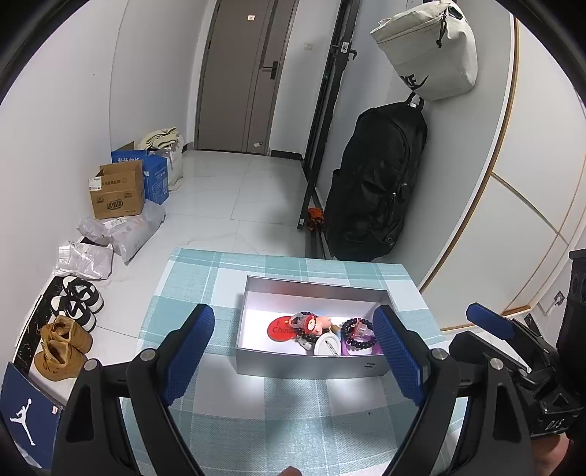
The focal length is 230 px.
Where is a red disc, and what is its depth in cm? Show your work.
Location: (280, 329)
Edge pixels: (267, 333), (291, 326)
Size in pixels = sqrt((291 - 267)^2 + (333 - 326)^2) = 25 px
Actual size ≈ 3.0 cm
Depth = focal length * actual size / size in pixels = 230 * 3.0 / 25 = 27.6 cm
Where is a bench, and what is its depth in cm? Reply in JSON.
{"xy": [278, 410], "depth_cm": 19.1}
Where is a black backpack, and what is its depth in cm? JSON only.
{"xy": [373, 190], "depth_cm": 48.7}
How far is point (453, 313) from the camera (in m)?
0.616
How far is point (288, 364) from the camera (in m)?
0.194
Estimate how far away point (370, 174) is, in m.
0.473
